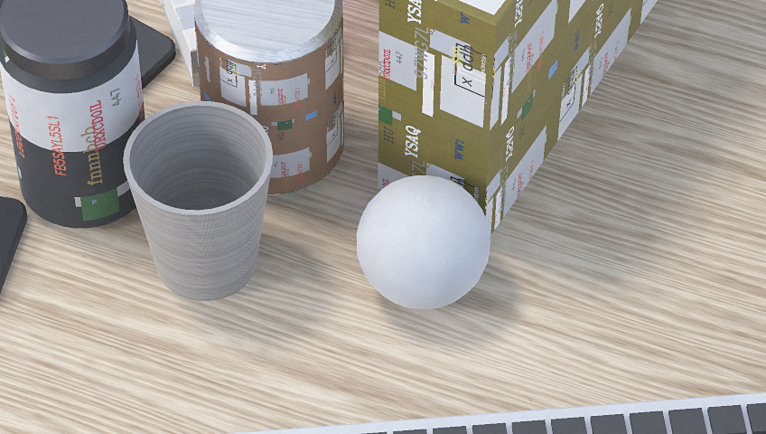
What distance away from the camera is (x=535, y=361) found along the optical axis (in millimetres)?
1239

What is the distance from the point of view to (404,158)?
1.266m

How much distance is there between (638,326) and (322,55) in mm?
208

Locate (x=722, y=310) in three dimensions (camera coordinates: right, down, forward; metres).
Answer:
(0.171, 0.047, 1.259)

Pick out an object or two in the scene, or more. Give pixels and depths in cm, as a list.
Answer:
- can (279, 78): 123.0 cm
- cup (200, 176): 126.6 cm

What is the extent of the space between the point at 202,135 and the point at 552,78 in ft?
0.591

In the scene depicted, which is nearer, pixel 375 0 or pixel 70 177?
pixel 70 177

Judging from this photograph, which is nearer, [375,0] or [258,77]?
[258,77]

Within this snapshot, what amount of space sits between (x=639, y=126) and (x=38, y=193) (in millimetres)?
321

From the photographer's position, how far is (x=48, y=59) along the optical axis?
1.190 m

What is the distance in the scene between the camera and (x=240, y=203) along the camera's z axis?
1195 mm

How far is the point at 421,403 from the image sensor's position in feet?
4.010

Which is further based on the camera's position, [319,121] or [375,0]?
[375,0]

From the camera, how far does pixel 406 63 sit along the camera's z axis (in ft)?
3.971

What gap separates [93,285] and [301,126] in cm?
13.3

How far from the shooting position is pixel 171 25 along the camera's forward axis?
1373 millimetres

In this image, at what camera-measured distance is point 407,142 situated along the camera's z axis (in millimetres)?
1254

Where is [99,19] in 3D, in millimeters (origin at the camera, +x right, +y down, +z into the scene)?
(-137, -95, 1205)
